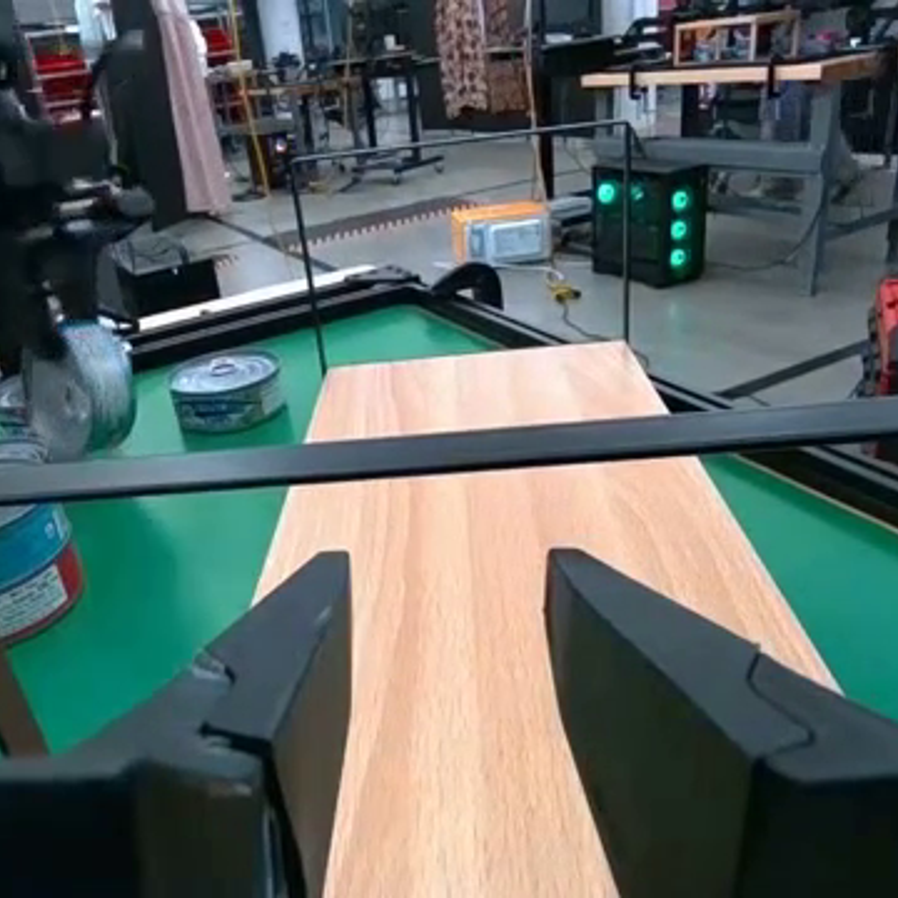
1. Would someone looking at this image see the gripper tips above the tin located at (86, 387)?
No.
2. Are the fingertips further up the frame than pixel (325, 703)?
Yes.
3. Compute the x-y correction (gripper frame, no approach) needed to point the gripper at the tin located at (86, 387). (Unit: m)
Shift 0.182 meters to the left and 0.084 meters down.
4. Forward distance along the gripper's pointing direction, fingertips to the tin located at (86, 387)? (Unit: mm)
Around 377 millimeters to go.
